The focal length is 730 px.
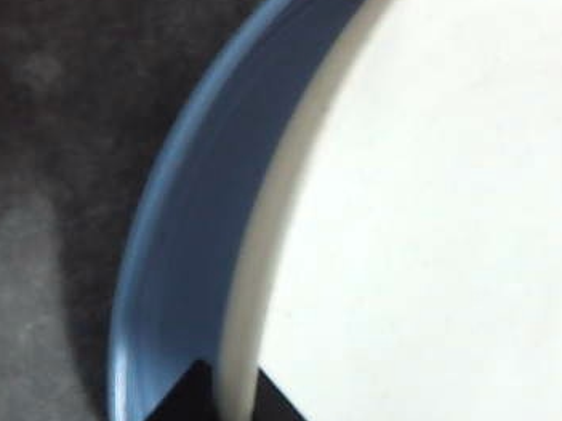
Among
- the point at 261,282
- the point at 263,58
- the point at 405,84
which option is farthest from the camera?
the point at 263,58

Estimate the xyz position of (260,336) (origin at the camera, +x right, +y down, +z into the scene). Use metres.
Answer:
(-0.003, 0.016, 0.093)

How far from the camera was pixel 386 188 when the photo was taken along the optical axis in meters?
0.147

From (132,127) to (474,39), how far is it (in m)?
0.073

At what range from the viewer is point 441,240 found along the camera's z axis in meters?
0.162

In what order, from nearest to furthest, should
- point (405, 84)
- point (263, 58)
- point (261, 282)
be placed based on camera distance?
point (261, 282), point (405, 84), point (263, 58)

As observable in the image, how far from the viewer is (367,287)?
0.151 metres

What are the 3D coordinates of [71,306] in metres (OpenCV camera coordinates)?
(-0.046, 0.021, 0.158)

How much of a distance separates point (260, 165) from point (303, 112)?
6.6cm

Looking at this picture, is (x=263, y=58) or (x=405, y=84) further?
(x=263, y=58)

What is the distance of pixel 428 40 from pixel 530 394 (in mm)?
105

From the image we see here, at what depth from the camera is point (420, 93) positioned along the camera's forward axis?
14.4 cm

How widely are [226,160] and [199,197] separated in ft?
0.034

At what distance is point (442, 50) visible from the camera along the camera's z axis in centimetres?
14.3

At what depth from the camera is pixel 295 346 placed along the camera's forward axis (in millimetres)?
140

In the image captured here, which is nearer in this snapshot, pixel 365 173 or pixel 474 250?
pixel 365 173

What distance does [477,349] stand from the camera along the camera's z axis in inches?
7.04

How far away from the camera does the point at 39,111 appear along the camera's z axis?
0.144m

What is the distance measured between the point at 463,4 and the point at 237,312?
0.264 feet

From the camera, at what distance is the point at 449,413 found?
176 millimetres

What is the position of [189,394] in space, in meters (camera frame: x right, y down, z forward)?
(-0.014, 0.027, 0.107)

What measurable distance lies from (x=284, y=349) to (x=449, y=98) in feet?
0.198
